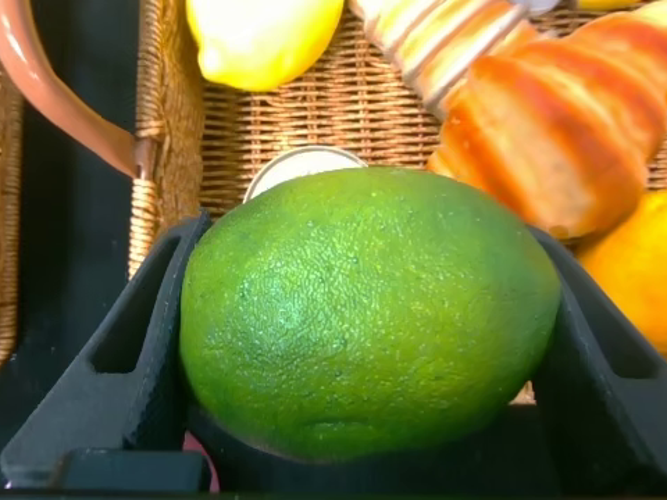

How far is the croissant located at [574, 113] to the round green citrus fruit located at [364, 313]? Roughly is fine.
13 cm.
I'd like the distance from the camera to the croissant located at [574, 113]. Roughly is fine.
16 cm.
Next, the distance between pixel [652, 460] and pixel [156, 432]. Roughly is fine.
8 cm.
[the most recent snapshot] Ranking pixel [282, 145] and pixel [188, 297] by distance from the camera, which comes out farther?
Pixel [282, 145].
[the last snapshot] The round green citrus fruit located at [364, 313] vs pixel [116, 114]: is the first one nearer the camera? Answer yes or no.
Yes.
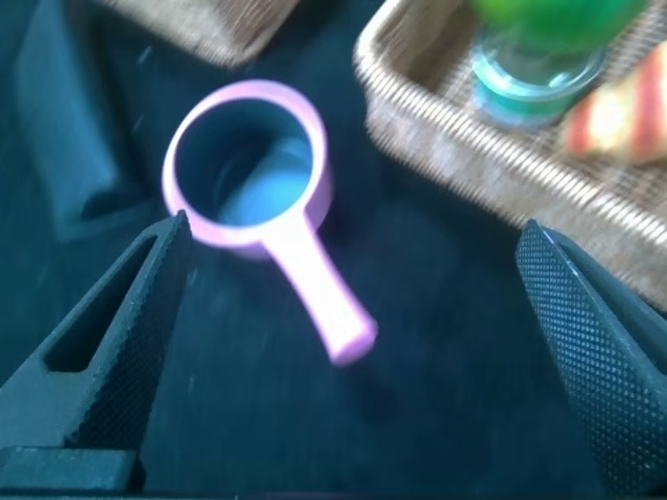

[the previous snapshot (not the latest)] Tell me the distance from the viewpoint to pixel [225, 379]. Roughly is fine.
8 cm.
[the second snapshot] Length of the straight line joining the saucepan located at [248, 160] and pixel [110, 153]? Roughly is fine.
8 cm.
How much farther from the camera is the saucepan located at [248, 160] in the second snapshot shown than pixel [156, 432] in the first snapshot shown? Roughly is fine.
21 cm.
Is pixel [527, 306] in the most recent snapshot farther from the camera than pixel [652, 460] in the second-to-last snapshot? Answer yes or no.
Yes.
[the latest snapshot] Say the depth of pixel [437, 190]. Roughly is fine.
27 cm.
